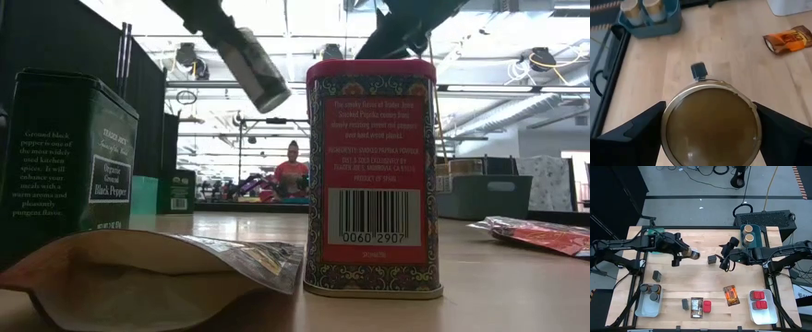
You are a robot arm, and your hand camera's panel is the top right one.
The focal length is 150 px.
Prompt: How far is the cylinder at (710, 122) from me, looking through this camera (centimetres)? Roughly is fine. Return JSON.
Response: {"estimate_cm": 8}

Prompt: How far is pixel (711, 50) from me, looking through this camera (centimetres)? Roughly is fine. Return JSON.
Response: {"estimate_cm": 45}

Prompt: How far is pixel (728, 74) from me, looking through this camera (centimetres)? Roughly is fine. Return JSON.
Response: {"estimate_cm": 40}

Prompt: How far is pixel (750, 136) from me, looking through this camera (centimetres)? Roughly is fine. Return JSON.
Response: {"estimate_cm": 8}

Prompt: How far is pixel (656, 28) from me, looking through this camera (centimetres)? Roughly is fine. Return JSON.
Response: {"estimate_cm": 49}

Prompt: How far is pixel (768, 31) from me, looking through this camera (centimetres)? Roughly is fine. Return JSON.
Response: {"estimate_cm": 45}

